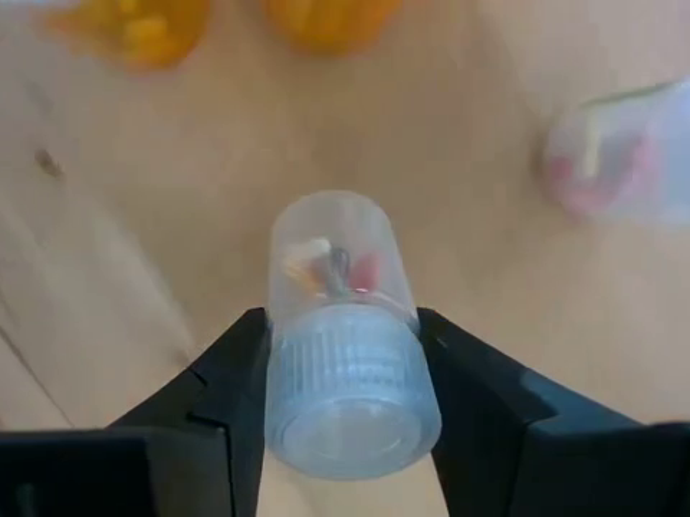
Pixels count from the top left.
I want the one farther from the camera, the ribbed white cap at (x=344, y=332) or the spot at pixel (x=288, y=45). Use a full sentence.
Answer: Seen from the camera, of the ribbed white cap at (x=344, y=332) and the spot at pixel (x=288, y=45) the further one is the spot at pixel (x=288, y=45).
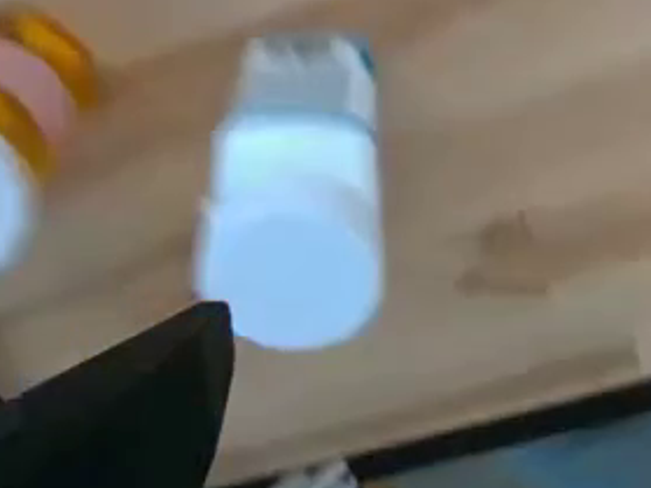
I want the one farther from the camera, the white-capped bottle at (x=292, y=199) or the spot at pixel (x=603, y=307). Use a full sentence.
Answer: Seen from the camera, of the white-capped bottle at (x=292, y=199) and the spot at pixel (x=603, y=307) the further one is the spot at pixel (x=603, y=307).
